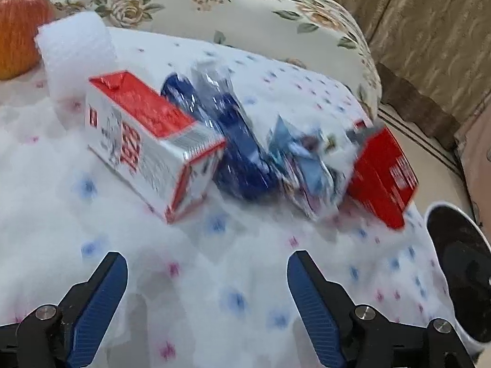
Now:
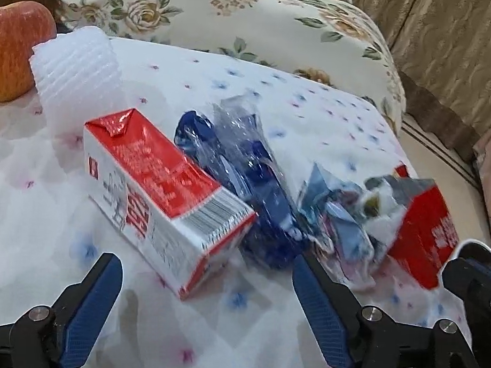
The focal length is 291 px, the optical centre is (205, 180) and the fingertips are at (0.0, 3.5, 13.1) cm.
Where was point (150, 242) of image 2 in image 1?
[140, 173]
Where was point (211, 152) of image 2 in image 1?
[190, 103]
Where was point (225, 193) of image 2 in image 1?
[201, 126]
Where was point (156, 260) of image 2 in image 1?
[145, 190]
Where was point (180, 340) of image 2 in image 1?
[166, 256]
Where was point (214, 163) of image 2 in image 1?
[193, 111]
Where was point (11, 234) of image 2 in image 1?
[19, 179]
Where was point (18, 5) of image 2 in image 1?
out of view
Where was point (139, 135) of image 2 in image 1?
[131, 88]
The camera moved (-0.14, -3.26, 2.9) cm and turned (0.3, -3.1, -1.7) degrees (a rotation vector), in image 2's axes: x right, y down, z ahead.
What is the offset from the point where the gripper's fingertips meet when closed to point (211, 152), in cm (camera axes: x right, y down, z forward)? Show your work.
Match in image 1: (190, 103)
Lens distortion: small
Corrected for the turn = (190, 103) rotated by (-0.3, 3.1, 1.7) degrees = (208, 105)
Disparity in y = 105 - 152 = -47 px
Pixels from centre = 105 - 180 = -75 px
Depth = (focal length × move down - pixels from centre × move ahead) / disparity = (291 × (-3.26) - (-75) × 2.9) / (-47) = (-948.66 - (-217.5)) / (-47) = -731.16 / (-47) = 15.6 cm
Right of the camera = (x - centre x) × depth / focal length = (211 - 205) × 15.6 / 291 = 0.3 cm
Down from the camera = (y - centre y) × depth / focal length = (152 - 180) × 15.6 / 291 = -1.5 cm
Offset = (right, down, depth) - fingertips = (0.3, -1.5, 15.6) - (0.0, 3.5, 13.1) = (0.3, -5.0, 2.5) cm
Would closing now pinch that exact spot? no
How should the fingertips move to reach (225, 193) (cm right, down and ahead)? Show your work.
Match in image 1: (201, 126)
Lens distortion: small
Corrected for the turn = (201, 126) rotated by (-0.3, 3.1, 1.7) degrees = (218, 128)
Disparity in y = 128 - 193 = -65 px
Pixels from centre = 128 - 180 = -52 px
Depth = (focal length × move down - pixels from centre × move ahead) / disparity = (291 × (-3.26) - (-52) × 2.9) / (-65) = (-948.66 - (-150.8)) / (-65) = -797.86 / (-65) = 12.3 cm
Right of the camera = (x - centre x) × depth / focal length = (225 - 205) × 12.3 / 291 = 0.8 cm
Down from the camera = (y - centre y) × depth / focal length = (193 - 180) × 12.3 / 291 = 0.5 cm
Offset = (right, down, depth) - fingertips = (0.8, 0.5, 12.3) - (0.0, 3.5, 13.1) = (0.8, -3.0, -0.8) cm
Would closing now pinch that exact spot? no
